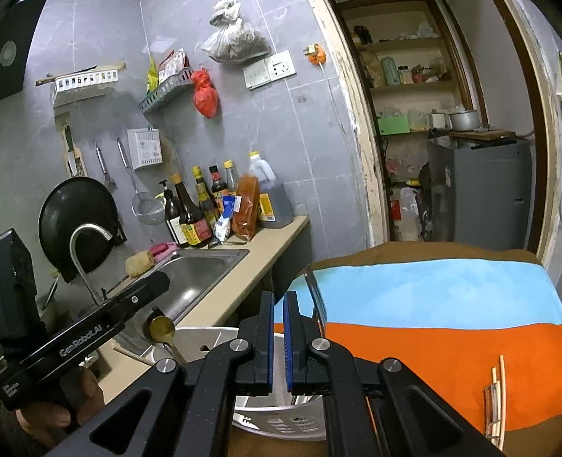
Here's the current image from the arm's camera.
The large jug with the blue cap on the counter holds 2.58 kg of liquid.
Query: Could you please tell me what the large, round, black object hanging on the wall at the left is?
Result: It is a pan, much like a wok.
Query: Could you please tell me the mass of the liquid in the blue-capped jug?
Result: The liquid in the jug has a mass of 2.58 kg.
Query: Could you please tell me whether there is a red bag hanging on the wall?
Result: Yes, a red bag is hanging on the wall.
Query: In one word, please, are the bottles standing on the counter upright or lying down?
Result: Upright.
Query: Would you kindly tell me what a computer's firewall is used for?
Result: A firewall monitors network traffic and blocks connections that are not allowed.
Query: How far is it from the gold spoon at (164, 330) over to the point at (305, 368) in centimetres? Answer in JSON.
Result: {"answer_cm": 19.6}
